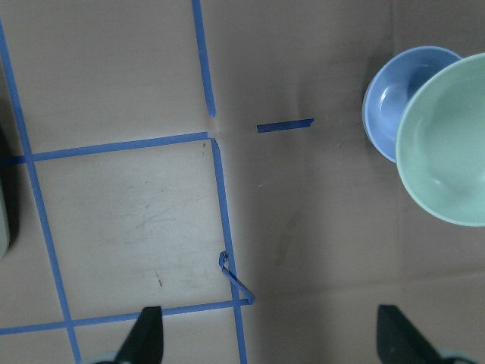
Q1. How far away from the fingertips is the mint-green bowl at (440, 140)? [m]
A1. About 0.278 m

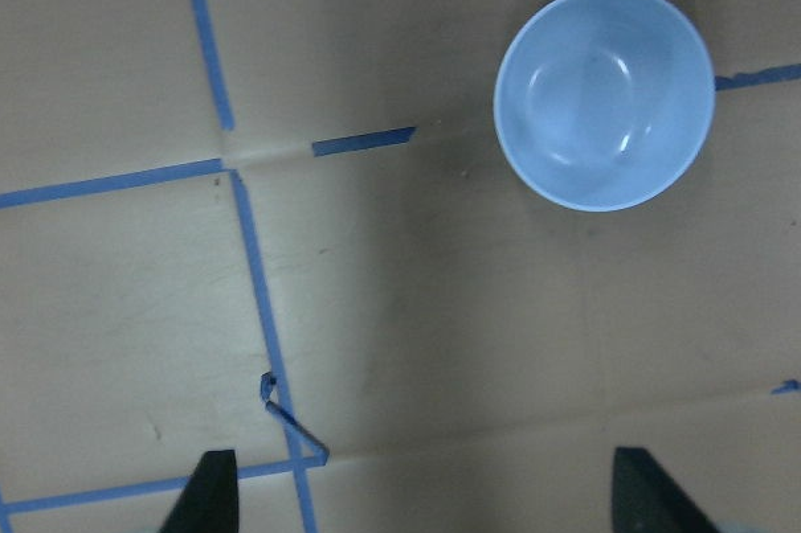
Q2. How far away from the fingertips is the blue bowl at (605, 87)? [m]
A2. About 0.338 m

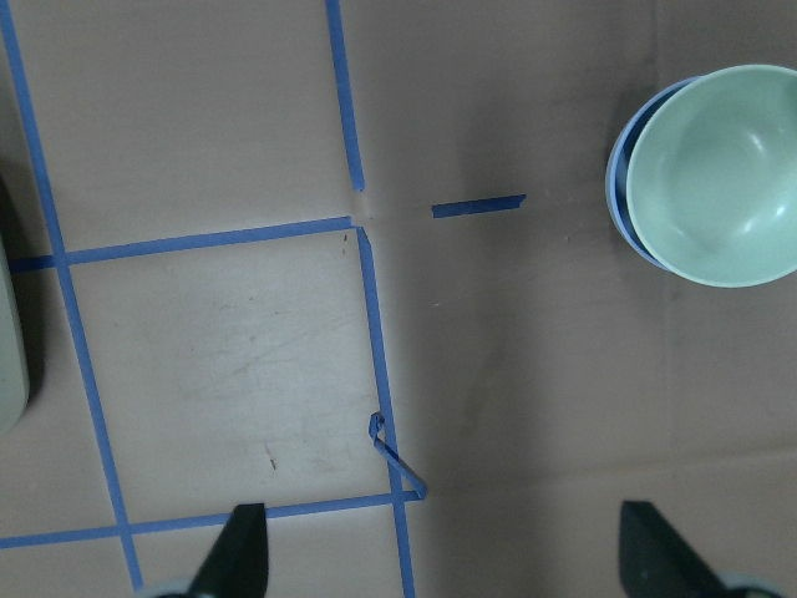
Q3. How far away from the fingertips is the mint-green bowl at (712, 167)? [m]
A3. About 0.384 m

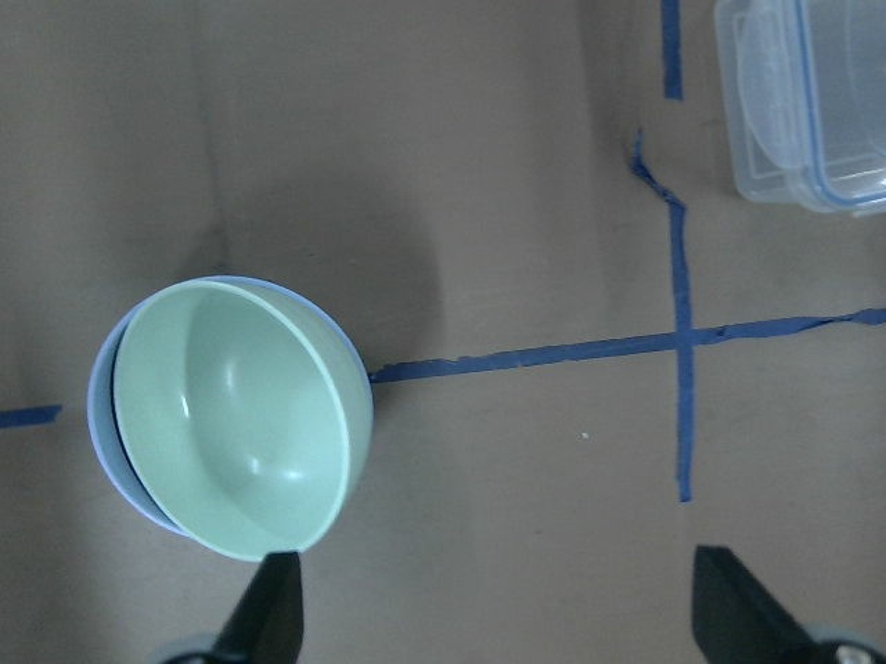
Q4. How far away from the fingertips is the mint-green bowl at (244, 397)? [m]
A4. About 0.231 m

